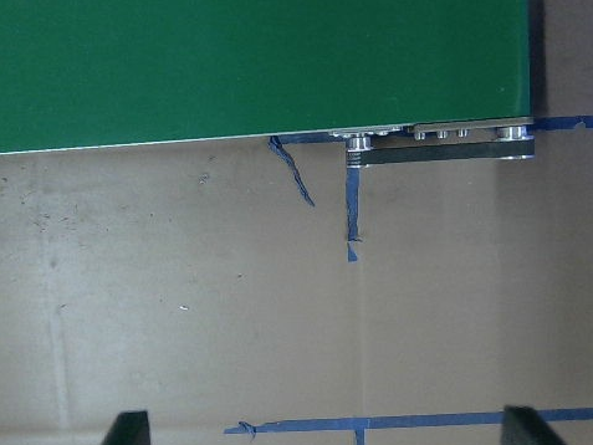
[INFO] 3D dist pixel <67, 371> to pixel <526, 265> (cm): 38.5
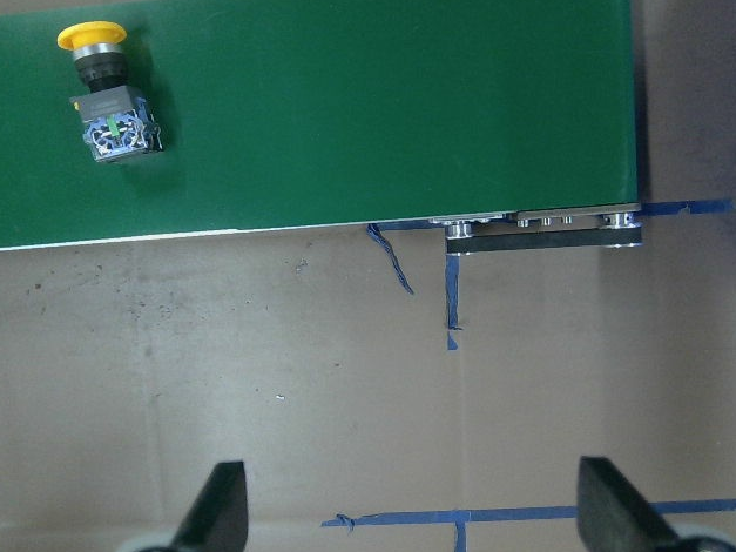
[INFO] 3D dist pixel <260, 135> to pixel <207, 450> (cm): 25.9
